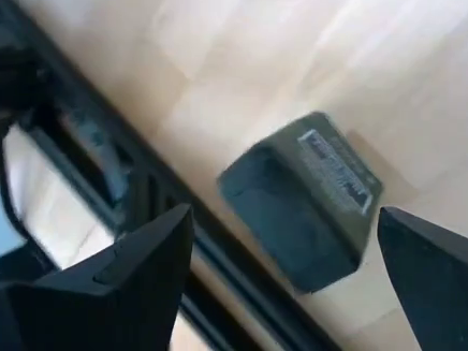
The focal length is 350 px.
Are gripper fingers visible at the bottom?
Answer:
Yes, on both sides.
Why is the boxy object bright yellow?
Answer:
It isn't; it's dark, nearly black.
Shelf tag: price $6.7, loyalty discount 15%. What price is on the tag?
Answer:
$6.7
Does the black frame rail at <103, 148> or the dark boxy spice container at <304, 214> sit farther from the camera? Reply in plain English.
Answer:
Between the black frame rail at <103, 148> and the dark boxy spice container at <304, 214>, the greater distance from the camera belongs to the black frame rail.
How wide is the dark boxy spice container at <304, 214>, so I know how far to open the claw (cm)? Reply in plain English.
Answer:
The dark boxy spice container at <304, 214> has a width of 5.5 centimetres.
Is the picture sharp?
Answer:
No, it's rather blurry.
